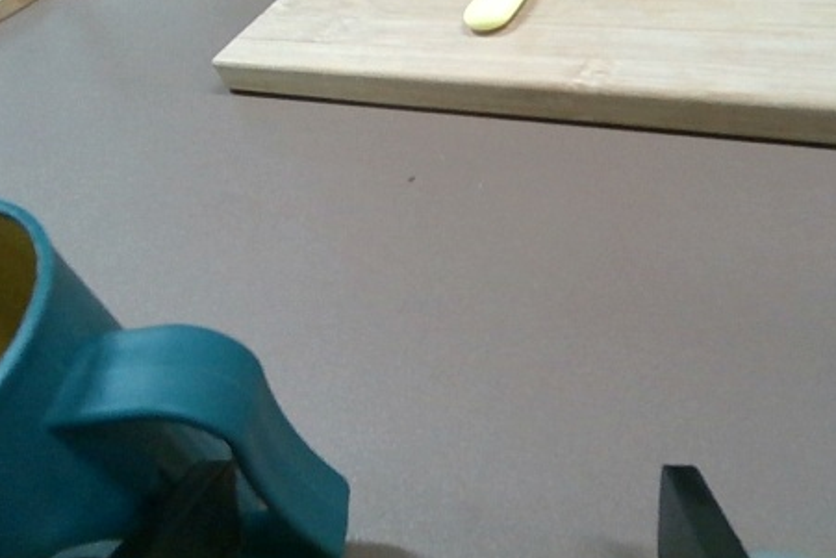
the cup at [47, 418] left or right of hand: left
